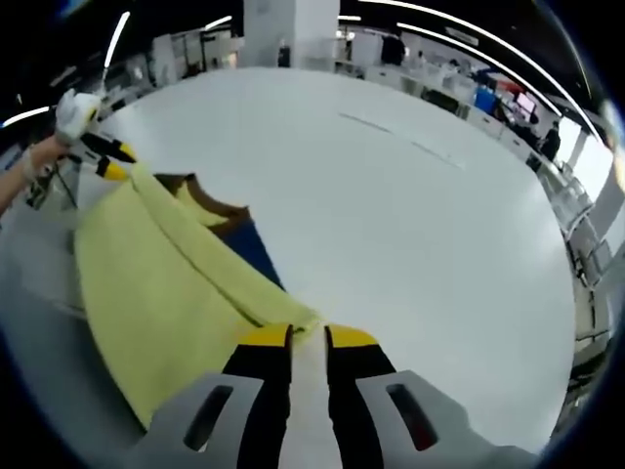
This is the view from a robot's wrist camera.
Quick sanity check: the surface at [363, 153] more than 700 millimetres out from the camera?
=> no
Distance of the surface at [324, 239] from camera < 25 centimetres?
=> yes
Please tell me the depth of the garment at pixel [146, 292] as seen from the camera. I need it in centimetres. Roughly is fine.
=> 14 centimetres
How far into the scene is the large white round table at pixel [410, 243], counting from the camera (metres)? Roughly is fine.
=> 0.20 metres
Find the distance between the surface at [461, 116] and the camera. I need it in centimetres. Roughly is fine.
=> 165 centimetres
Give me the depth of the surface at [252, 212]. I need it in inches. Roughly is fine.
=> 8 inches
